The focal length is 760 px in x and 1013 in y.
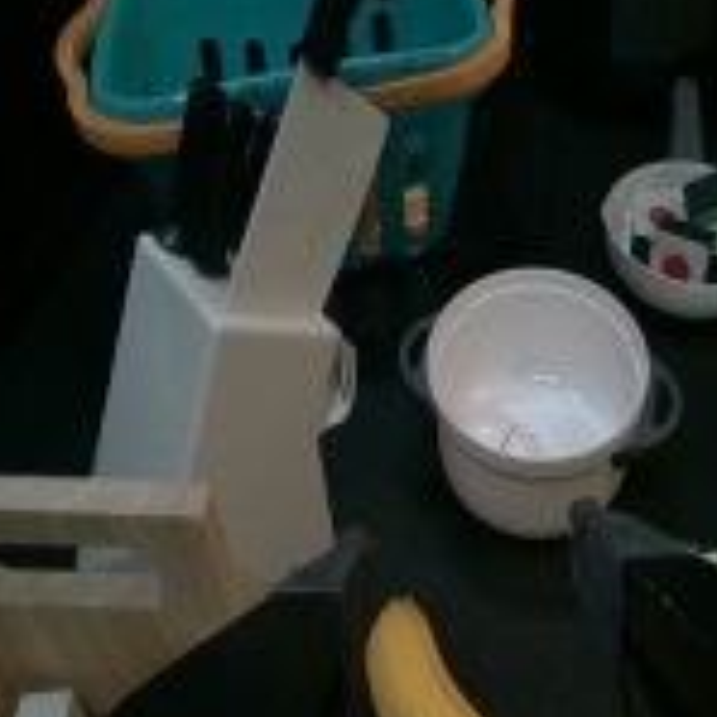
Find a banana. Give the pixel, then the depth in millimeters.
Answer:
(449,714), 301 millimeters

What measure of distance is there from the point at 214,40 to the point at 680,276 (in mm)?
346

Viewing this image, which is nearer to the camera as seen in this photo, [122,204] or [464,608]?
[464,608]

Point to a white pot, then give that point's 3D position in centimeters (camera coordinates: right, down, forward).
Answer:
(541, 387), at (10.4, 1.2, 42.1)

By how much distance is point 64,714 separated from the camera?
0.299 meters

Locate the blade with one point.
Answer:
(324, 194)

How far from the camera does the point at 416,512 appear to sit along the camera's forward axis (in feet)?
1.300

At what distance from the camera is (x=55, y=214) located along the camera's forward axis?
586mm

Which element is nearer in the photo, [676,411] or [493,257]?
[676,411]

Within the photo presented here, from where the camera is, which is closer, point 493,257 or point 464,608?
point 464,608

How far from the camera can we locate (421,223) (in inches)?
19.52

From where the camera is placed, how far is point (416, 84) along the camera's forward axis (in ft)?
1.384

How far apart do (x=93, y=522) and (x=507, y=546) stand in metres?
0.202

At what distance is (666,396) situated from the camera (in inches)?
14.19

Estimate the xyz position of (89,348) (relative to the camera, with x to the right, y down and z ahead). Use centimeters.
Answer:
(-17.0, -0.4, 50.8)

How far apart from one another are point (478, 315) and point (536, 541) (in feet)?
0.320

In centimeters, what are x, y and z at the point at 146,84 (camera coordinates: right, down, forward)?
(-13.7, -13.5, 53.0)

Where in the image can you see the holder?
(190,377)

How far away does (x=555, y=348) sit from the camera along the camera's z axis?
1.363ft

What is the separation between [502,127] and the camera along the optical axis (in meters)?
0.604

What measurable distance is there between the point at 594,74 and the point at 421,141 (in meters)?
0.219
